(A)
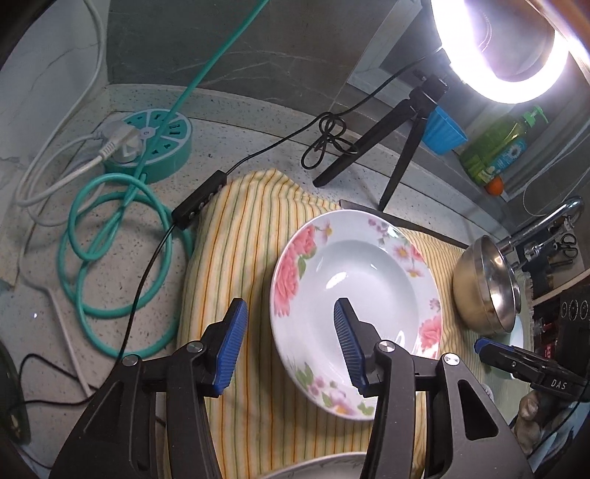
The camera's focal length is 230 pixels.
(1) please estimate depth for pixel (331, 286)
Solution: 7.3 in
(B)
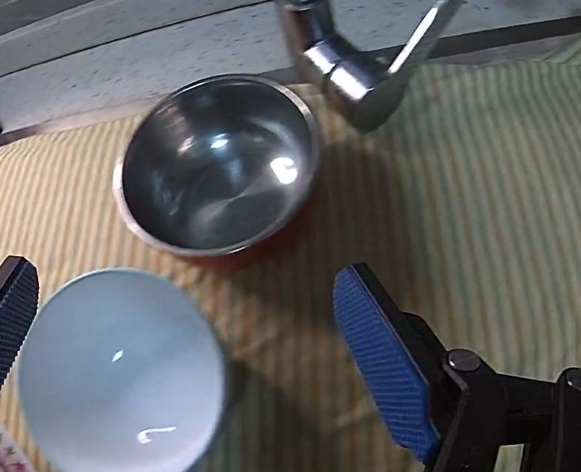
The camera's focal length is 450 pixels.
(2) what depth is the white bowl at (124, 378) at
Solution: 8.7 in
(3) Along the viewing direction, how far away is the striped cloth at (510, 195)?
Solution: 9.6 in
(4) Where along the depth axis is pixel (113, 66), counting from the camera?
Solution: 15.3 in
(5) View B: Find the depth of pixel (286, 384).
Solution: 9.0 in
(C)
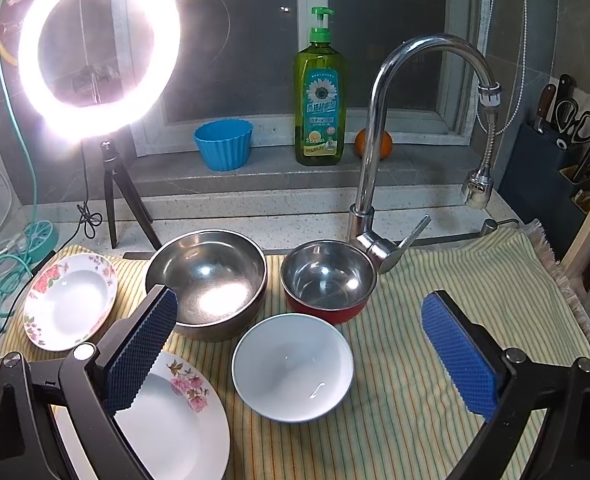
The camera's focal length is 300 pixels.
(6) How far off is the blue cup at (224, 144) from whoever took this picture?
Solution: 19.7 in
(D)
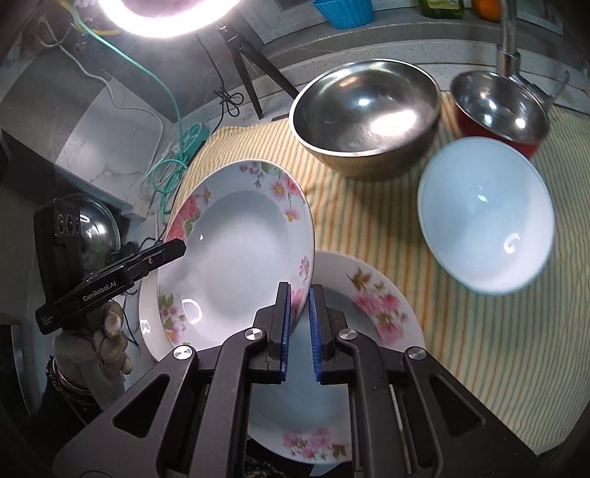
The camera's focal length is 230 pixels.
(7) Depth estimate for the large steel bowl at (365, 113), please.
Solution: 8.2 in
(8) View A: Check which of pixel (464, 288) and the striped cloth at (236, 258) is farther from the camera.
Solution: Pixel (464, 288)
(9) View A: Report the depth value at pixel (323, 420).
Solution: 5.4 in
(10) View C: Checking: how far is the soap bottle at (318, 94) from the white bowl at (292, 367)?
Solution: 17.5 in
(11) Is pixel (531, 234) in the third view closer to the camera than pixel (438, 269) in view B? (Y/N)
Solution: N
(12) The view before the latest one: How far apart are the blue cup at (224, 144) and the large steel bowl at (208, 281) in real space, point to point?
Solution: 10.2 in
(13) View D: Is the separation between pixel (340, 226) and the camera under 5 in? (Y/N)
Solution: N
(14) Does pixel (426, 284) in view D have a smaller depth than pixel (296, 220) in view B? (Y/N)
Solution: Y
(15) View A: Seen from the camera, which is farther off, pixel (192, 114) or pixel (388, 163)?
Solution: Pixel (388, 163)
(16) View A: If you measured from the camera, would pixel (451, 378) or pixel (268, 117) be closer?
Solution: Pixel (451, 378)
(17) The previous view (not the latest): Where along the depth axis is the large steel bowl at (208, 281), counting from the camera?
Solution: 14.6 in
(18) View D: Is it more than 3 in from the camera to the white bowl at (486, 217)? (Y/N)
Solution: Y
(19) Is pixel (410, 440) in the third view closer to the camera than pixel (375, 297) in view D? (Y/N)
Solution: N
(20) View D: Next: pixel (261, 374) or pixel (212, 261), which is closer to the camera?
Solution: Pixel (261, 374)
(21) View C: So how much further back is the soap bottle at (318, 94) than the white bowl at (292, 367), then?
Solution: 7.6 in
